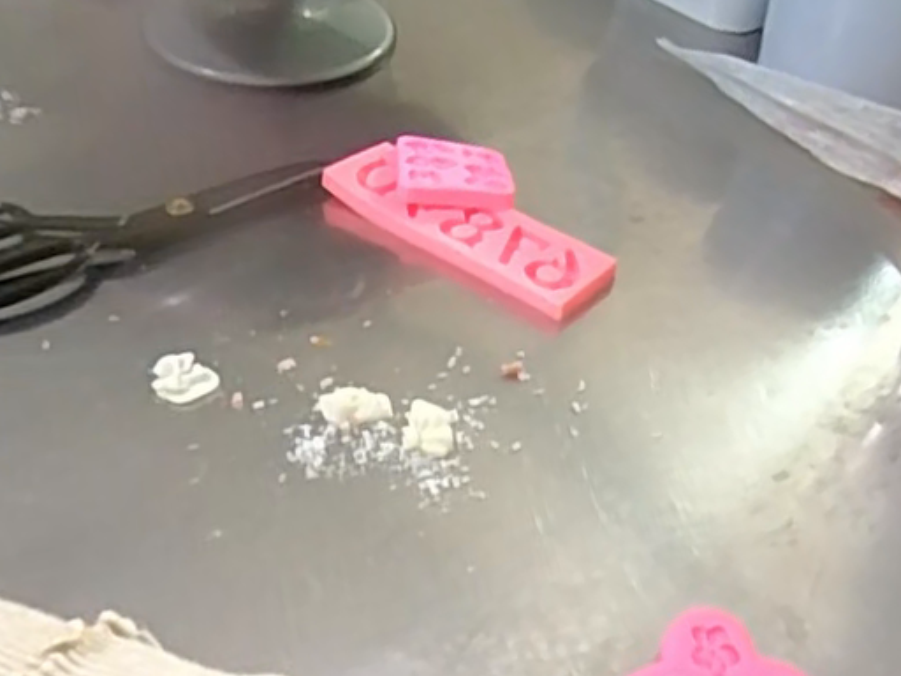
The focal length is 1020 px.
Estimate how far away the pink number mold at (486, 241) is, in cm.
57.2
